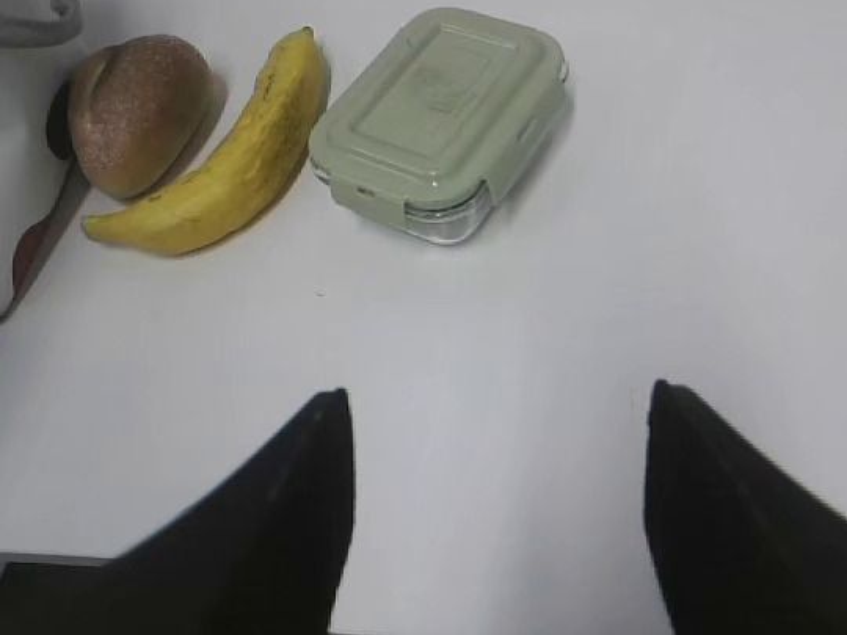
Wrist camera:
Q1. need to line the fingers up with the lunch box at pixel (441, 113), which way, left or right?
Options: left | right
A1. left

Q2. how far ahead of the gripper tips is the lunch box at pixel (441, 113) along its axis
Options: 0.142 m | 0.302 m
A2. 0.302 m

